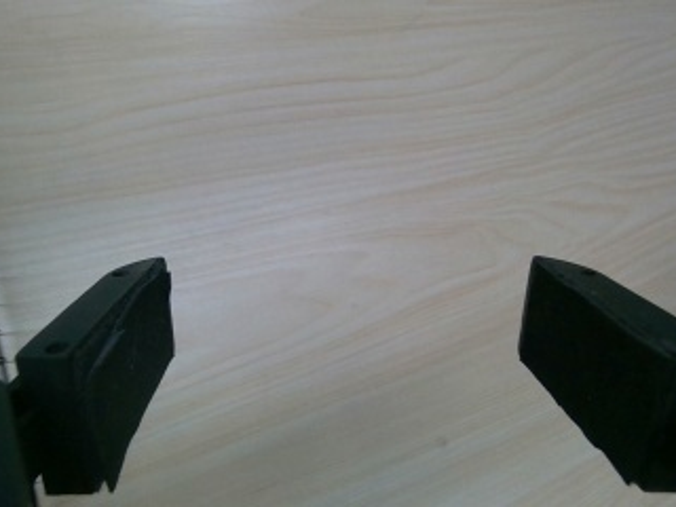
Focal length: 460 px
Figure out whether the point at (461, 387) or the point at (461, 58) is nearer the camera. point at (461, 387)
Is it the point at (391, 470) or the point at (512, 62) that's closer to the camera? point at (391, 470)
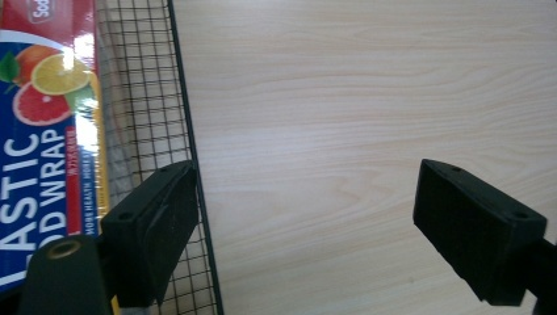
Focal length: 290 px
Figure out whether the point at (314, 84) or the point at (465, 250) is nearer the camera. point at (465, 250)
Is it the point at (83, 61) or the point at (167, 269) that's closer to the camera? point at (167, 269)
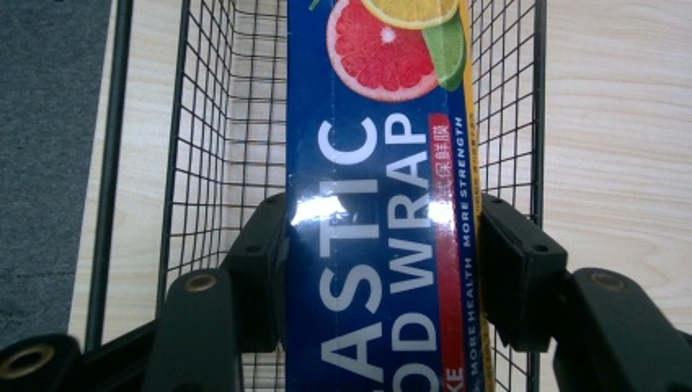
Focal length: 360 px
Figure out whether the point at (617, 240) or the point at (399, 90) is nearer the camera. point at (399, 90)
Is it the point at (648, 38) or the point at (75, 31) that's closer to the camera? point at (648, 38)
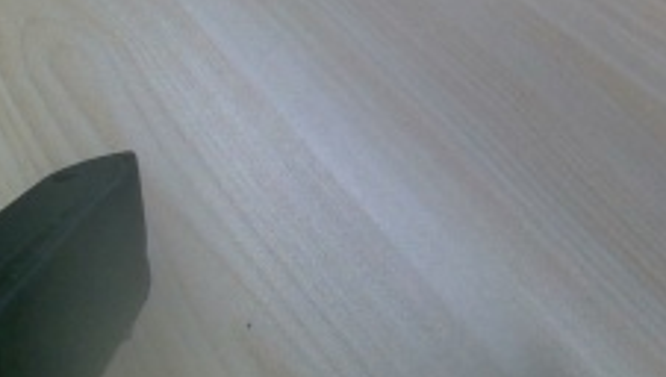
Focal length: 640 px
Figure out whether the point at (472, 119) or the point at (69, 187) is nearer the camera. point at (69, 187)
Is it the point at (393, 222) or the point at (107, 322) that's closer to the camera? point at (107, 322)
